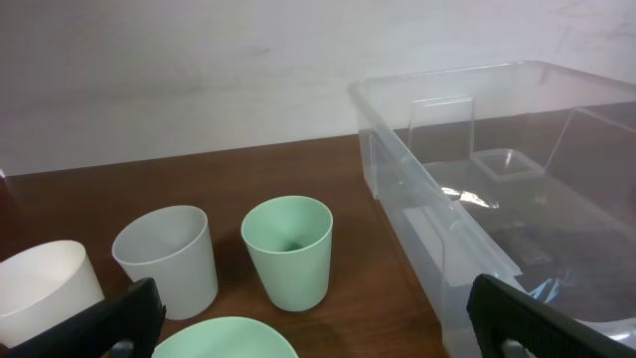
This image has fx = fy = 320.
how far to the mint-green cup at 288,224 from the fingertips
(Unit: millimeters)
222
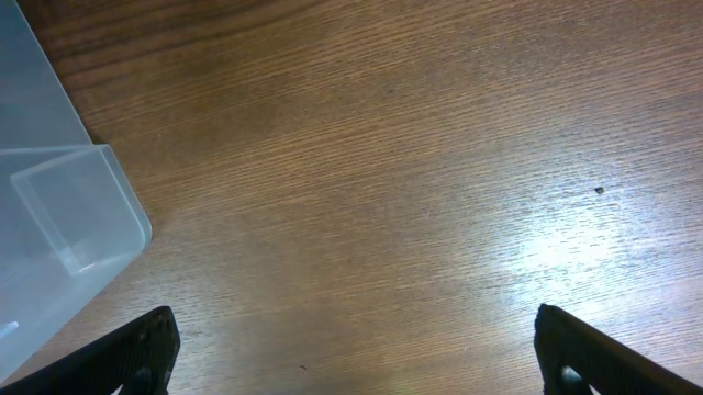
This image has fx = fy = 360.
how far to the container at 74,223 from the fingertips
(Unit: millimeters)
233
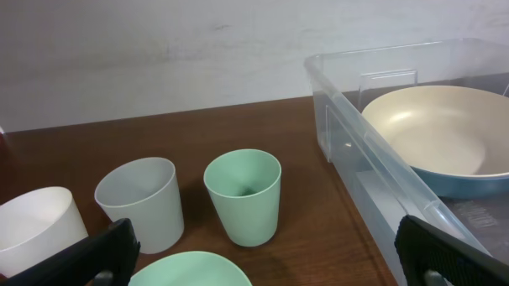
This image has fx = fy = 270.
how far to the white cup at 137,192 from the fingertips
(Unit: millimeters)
265
